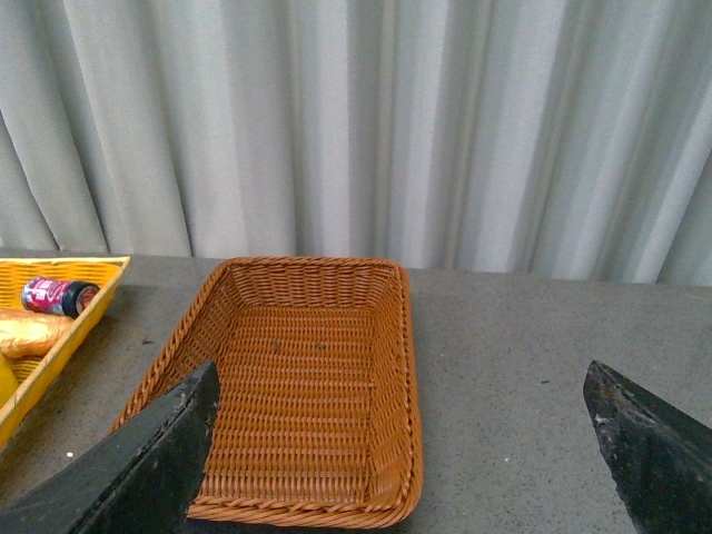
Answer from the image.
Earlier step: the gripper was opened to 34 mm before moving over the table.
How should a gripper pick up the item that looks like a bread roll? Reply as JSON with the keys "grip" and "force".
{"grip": "across its narrower sides", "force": "gentle, to avoid squashing it"}
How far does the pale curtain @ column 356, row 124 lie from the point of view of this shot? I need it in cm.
61.3
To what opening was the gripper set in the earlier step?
34 mm
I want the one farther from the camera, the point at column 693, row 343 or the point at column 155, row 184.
point at column 155, row 184
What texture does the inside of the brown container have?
A woven wicker texture
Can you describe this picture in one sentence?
An empty brown woven basket sits on a speckled grey surface in front of a pale curtain, with part of a yellow container holding a few items at the left and dark gripper fingers at the bottom corners.
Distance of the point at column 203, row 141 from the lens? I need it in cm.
64.3
